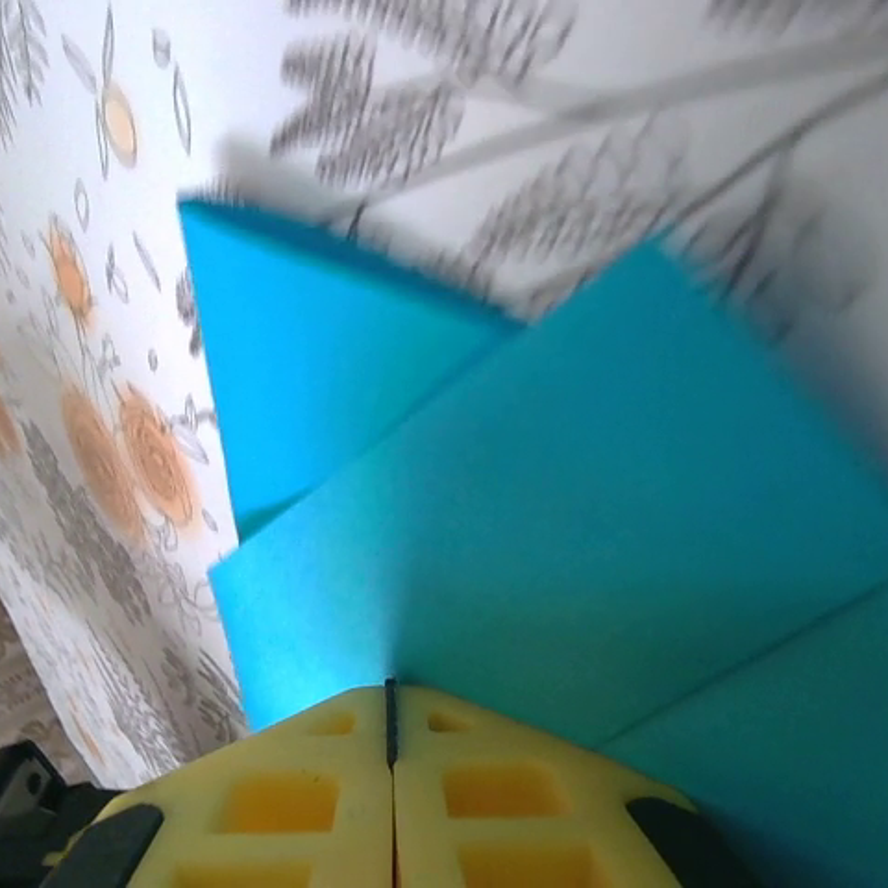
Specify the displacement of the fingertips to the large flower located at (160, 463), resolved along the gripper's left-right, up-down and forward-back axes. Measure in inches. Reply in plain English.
About 2 in left, 0 in up and 2 in forward.
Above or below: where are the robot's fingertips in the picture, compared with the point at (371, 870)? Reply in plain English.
In the picture, the robot's fingertips are above the point at (371, 870).
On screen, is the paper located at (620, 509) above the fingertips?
Yep.
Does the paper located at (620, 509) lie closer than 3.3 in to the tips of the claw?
yep
